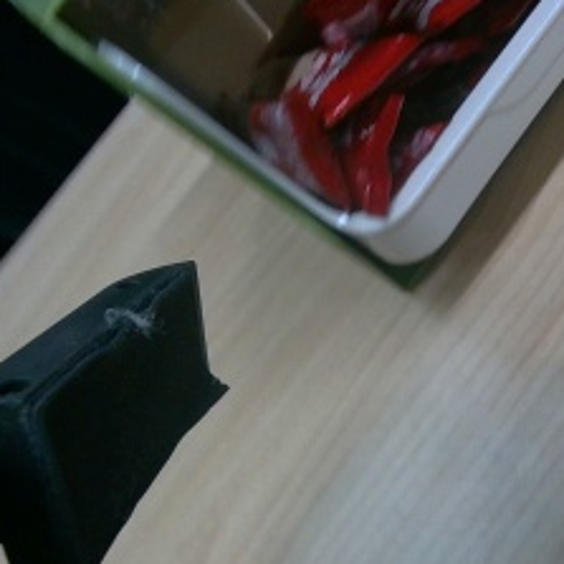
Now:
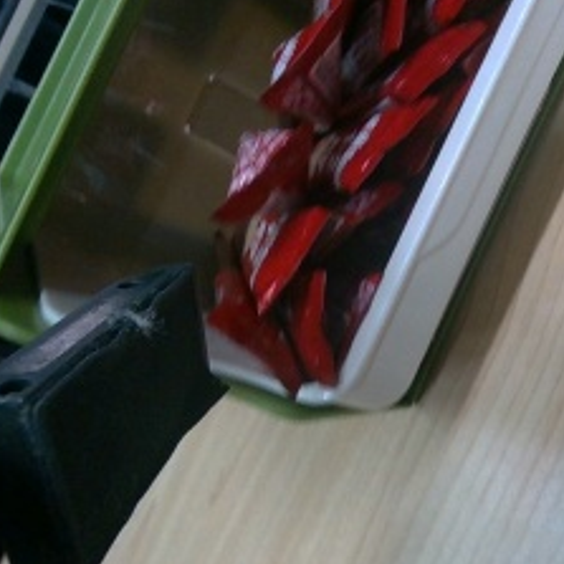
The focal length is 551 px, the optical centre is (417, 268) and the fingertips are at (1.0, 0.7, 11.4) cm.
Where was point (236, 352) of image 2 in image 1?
[294, 162]
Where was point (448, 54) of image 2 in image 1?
out of view
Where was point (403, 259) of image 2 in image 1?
[476, 107]
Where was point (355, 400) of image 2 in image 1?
[382, 247]
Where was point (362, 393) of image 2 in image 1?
[392, 242]
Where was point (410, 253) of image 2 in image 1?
[484, 103]
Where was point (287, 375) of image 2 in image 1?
[337, 198]
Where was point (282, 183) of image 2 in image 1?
out of view
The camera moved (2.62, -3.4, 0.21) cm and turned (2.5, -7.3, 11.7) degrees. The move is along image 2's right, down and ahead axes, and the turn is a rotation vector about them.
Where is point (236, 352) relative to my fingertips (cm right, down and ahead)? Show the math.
Match in image 1: (294, 162)
Lens distortion: small
With the camera's turn undone = (294, 162) rotated by (-2.5, 7.3, -11.7) degrees = (350, 208)
Parallax in y = 208 - 352 = -144 px
Pixels from centre = 208 - 268 = -60 px
Depth = (focal length * move down - pixels from centre * move ahead) / parallax = (551 * (-3.4) - (-60) * 0.21) / (-144) = (-1873.4 - (-12.6)) / (-144) = -1860.8 / (-144) = 12.9 cm
Right of the camera = (x - centre x) * depth / focal length = (236 - 417) * 12.9 / 551 = -4.2 cm
Down from the camera = (y - centre y) * depth / focal length = (352 - 268) * 12.9 / 551 = 2.0 cm
Offset = (right, down, depth) - fingertips = (-4.2, 2.0, 12.9) - (1.0, 0.7, 11.4) = (-5.2, 1.3, 1.5) cm
Between the fingers? no
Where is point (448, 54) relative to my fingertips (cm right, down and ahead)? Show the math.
Match in image 1: out of view, so can't triangulate
Estimated depth ≈ 13.2 cm
Right of the camera = (x - centre x) * depth / focal length = (448 - 417) * 13.2 / 551 = 0.7 cm
Down from the camera = (y - centre y) * depth / focal length = (54 - 268) * 13.2 / 551 = -5.1 cm
Offset = (right, down, depth) - fingertips = (0.7, -5.1, 13.2) - (1.0, 0.7, 11.4) = (-0.3, -5.8, 1.8) cm
Between the fingers? no
